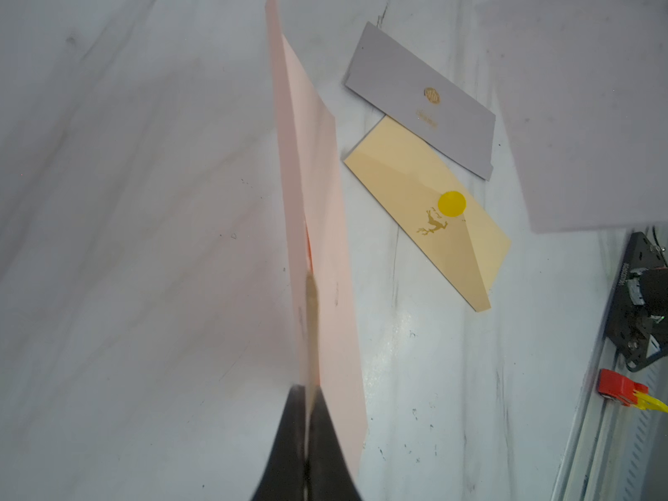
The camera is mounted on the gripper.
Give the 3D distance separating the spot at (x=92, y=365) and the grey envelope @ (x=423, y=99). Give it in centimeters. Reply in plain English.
That's roughly 42.2 centimeters.
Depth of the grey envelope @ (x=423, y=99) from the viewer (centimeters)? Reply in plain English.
Looks like 36.7 centimeters.
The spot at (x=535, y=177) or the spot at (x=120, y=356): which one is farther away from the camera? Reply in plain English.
The farther one is the spot at (x=535, y=177).
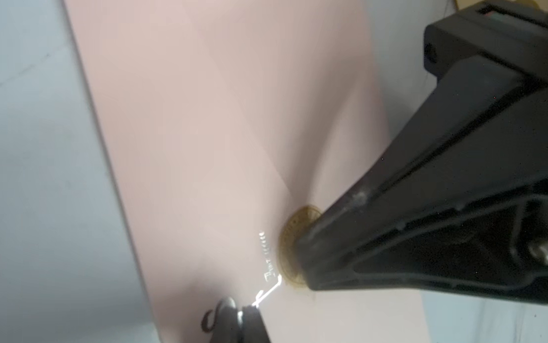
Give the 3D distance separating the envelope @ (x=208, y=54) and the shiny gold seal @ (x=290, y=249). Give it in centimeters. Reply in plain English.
That's roughly 6.5 centimeters.
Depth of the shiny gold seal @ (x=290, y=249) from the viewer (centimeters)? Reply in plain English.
Looks like 11.6 centimeters.
